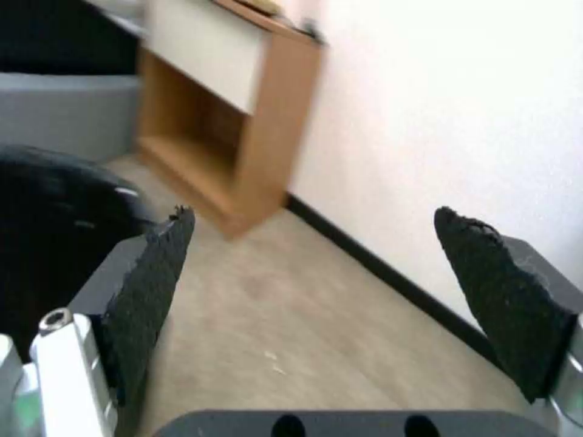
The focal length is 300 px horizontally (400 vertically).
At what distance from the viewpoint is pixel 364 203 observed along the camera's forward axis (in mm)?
946

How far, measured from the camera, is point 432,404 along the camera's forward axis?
667 millimetres

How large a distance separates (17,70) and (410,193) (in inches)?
39.26

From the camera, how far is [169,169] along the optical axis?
2.877 ft

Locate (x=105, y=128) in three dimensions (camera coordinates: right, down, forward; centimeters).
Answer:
(-52.5, -19.2, 83.4)

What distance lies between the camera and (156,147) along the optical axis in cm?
91.3

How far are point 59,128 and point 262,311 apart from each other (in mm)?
597

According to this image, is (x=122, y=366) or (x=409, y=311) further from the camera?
(x=409, y=311)

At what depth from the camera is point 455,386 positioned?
0.728 meters

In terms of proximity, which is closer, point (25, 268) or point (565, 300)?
point (565, 300)

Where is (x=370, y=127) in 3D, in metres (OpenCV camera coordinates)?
(0.236, -0.208, 0.897)

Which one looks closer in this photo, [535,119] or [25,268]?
[25,268]

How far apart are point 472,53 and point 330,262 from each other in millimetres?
562

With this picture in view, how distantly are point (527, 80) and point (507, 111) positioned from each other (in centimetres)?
6.2

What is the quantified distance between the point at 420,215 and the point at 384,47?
37.6 cm

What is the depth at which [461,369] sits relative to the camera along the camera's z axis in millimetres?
784

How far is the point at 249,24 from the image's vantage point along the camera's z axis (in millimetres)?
658

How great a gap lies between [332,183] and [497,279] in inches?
35.50

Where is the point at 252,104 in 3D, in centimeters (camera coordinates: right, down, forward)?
(-9.2, -20.2, 69.9)

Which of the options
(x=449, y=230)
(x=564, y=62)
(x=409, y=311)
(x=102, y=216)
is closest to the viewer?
(x=449, y=230)

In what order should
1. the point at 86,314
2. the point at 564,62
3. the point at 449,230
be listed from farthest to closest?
the point at 564,62
the point at 449,230
the point at 86,314

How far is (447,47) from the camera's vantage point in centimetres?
76.6

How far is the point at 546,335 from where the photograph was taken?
0.250 ft
